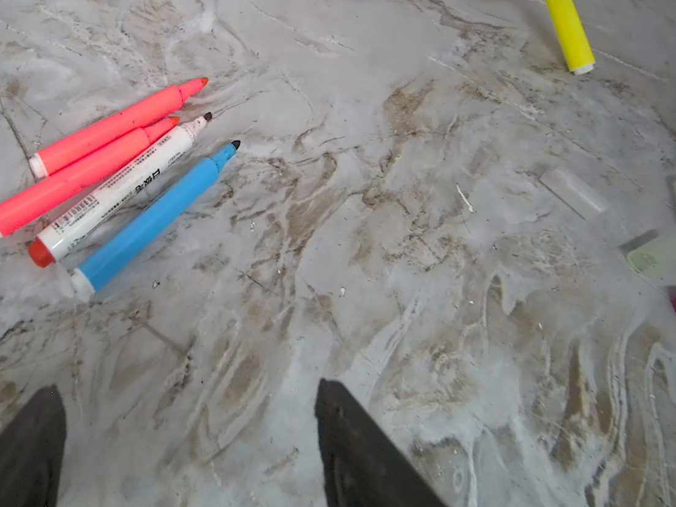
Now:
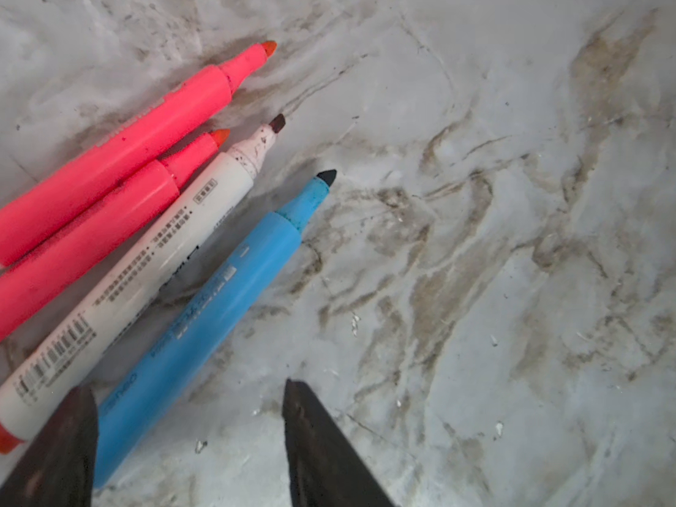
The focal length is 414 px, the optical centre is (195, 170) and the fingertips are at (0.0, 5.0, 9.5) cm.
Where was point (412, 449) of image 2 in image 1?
[287, 298]
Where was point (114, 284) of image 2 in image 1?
[111, 181]
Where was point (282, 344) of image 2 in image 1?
[208, 233]
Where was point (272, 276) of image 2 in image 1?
[202, 192]
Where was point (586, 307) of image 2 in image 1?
[396, 229]
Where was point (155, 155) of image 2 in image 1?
[138, 126]
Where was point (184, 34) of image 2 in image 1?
[158, 75]
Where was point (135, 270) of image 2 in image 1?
[123, 175]
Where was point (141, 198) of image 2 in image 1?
[129, 145]
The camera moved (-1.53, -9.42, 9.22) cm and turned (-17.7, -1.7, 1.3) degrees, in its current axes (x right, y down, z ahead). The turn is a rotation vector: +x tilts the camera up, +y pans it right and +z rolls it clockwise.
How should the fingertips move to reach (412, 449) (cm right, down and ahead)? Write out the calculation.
Same point in image 1: (287, 298)
Lens distortion: small
Without the rotation = (287, 298) rotated by (17.7, 1.7, -1.3) degrees = (297, 165)
Parallax in y = 165 - 449 = -284 px
Pixels from centre = 165 - 170 = -5 px
Depth = (focal length × move down - pixels from centre × move ahead) / parallax = (414 × (-9.42) - (-5) × 9.22) / (-284) = (-3899.88 - (-46.1)) / (-284) = -3853.78 / (-284) = 13.6 cm
Right of the camera ≈ 7.2 cm
Down from the camera ≈ 8.6 cm
From the fingertips = (right, down, depth) - fingertips = (7.2, 8.6, 13.6) - (0.0, 5.0, 9.5) = (7.2, 3.6, 4.1) cm
Would the fingertips close on that exact spot? no
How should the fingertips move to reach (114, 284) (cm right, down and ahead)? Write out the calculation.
Same point in image 1: (111, 181)
Lens distortion: small
Without the rotation = (111, 181) rotated by (17.7, 1.7, -1.3) degrees = (120, 52)
Parallax in y = 52 - 284 = -232 px
Pixels from centre = 52 - 170 = -118 px
Depth = (focal length × move down - pixels from centre × move ahead) / parallax = (414 × (-9.42) - (-118) × 9.22) / (-232) = (-3899.88 - (-1087.96)) / (-232) = -2811.92 / (-232) = 12.1 cm
Right of the camera ≈ -2.3 cm
Down from the camera ≈ 3.1 cm
From the fingertips = (right, down, depth) - fingertips = (-2.3, 3.1, 12.1) - (0.0, 5.0, 9.5) = (-2.3, -1.9, 2.6) cm
Would the fingertips close on that exact spot? no
